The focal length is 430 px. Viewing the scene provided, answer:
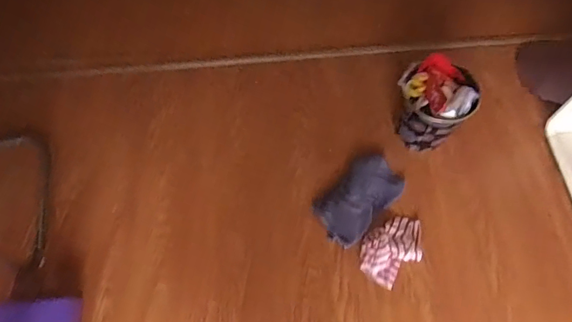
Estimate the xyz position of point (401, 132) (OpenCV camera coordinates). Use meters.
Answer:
(0.354, -0.090, 1.341)

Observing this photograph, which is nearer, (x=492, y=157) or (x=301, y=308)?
(x=301, y=308)

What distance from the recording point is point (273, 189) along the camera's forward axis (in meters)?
1.380

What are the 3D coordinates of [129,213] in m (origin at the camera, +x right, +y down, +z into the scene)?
(-0.482, 0.162, 1.292)

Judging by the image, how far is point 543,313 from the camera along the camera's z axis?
118.1 cm

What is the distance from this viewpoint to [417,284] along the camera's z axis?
1222mm

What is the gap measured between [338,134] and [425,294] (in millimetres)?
589

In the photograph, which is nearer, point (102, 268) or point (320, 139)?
point (102, 268)

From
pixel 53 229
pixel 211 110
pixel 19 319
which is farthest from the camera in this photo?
pixel 211 110

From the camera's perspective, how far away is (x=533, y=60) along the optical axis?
140.1 cm

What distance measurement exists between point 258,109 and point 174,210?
0.466 meters

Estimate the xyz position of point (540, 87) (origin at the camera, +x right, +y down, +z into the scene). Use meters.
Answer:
(0.804, -0.234, 1.399)

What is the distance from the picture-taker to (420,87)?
4.105 feet

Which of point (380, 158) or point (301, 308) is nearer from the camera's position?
point (301, 308)

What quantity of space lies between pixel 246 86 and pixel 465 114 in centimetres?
71.6

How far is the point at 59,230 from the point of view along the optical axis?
1.269 meters

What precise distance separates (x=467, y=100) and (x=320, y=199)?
1.635ft

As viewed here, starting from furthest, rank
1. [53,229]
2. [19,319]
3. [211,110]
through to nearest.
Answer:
[211,110]
[53,229]
[19,319]

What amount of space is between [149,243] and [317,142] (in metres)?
0.656

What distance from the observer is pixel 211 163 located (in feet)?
4.652

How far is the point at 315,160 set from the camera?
1.446 m

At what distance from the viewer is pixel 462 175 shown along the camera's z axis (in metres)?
1.398

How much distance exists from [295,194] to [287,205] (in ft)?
0.157
